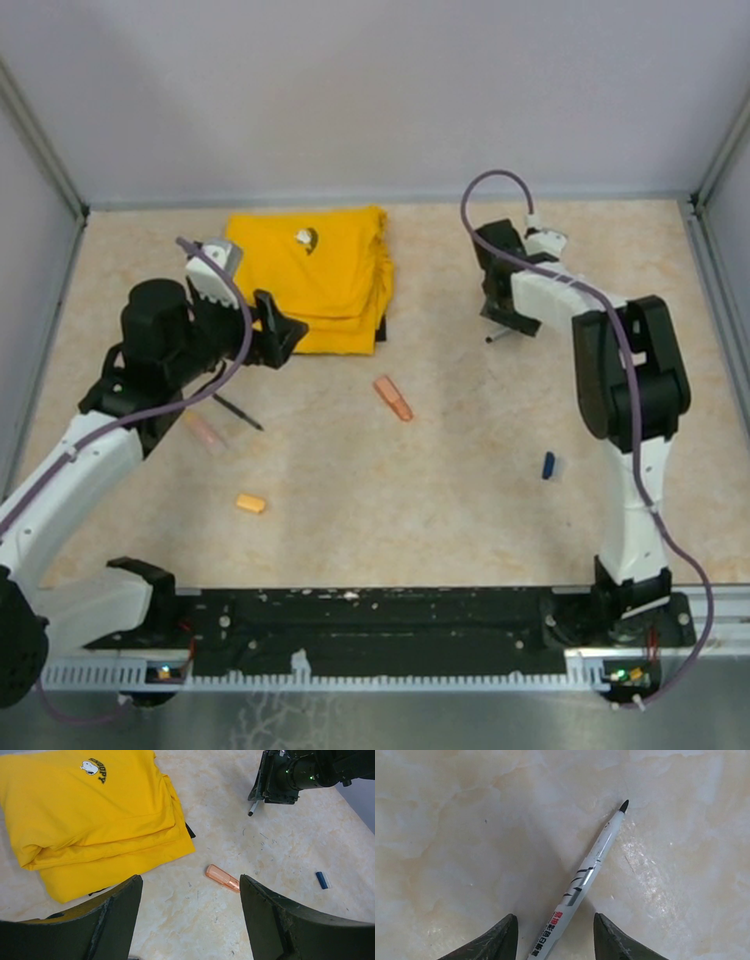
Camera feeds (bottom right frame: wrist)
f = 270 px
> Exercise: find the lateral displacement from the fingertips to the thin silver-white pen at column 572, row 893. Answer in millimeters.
right by 9 mm
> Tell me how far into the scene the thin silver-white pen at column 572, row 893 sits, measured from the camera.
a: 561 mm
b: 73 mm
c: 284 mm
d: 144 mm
d: 144 mm
